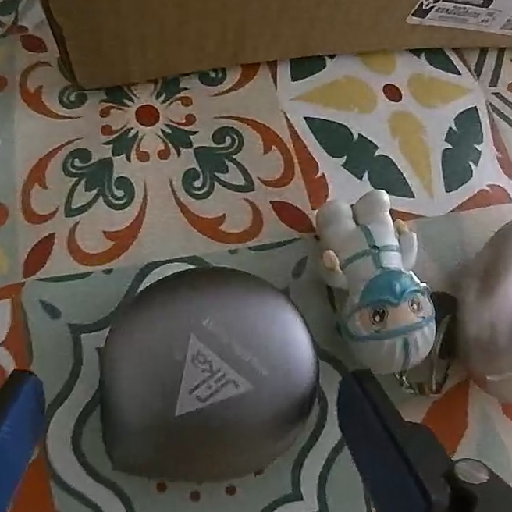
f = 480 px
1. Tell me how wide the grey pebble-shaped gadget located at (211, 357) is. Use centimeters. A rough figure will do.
That'd be about 5cm.
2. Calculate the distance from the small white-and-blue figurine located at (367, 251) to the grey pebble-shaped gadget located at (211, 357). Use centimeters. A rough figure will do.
My estimate is 5cm.
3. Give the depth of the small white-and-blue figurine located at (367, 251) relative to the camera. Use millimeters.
128mm from the camera.
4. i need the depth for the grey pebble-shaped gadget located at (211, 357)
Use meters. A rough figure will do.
Approximately 0.11m.
